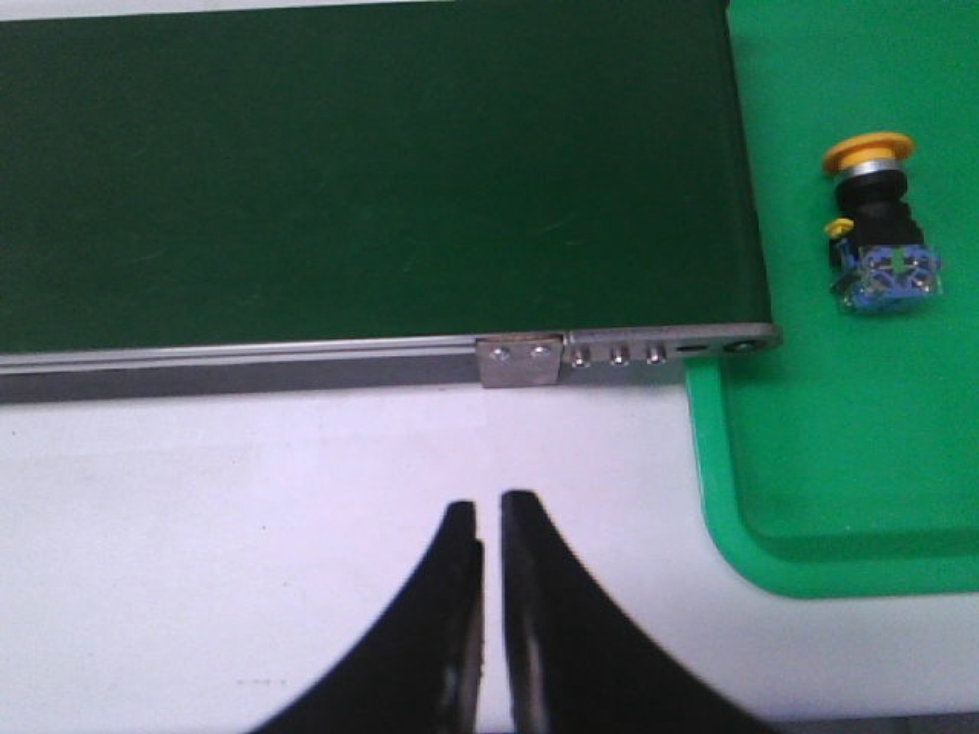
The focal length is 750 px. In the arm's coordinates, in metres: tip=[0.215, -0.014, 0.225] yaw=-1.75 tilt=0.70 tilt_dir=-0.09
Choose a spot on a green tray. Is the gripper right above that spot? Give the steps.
Green tray: at (794, 503)
Where the gripper would land: (536, 592)
Offset right in the picture ≈ 0.110 m
Offset up in the picture ≈ 0.032 m
Picture right, in the arm's axes = (cos(yaw), sin(yaw)) = (cos(-1.75), sin(-1.75)) = (-0.178, -0.984)
Picture up, in the arm's axes = (-sin(yaw), cos(yaw)) = (0.984, -0.178)
Move = offset right × picture right + offset up × picture up = 0.110 × (-0.178, -0.984) + 0.032 × (0.984, -0.178) = (0.012, -0.114) m
New position = tip + move = (0.215, -0.014) + (0.012, -0.114) = (0.227, -0.128) m
Distance to move = √(0.012² + (-0.114)²) = 0.115 m
Lined up (within 0.02 m)? 0.115 ≥ 0.02, so no
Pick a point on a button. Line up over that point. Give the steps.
Button: at (878, 224)
Where the gripper would land: (536, 592)
Offset right in the picture ≈ 0.154 m
Offset up in the picture ≈ 0.146 m
Picture right, in the arm's axes = (cos(yaw), sin(yaw)) = (cos(-1.75), sin(-1.75)) = (-0.178, -0.984)
Picture up, in the arm's axes = (-sin(yaw), cos(yaw)) = (0.984, -0.178)
Move = offset right × picture right + offset up × picture up = 0.154 × (-0.178, -0.984) + 0.146 × (0.984, -0.178) = (0.116, -0.178) m
New position = tip + move = (0.215, -0.014) + (0.116, -0.178) = (0.331, -0.192) m
Distance to move = √(0.116² + (-0.178)²) = 0.212 m
Lined up before the move (within 0.02 m)? 0.212 ≥ 0.02, so no
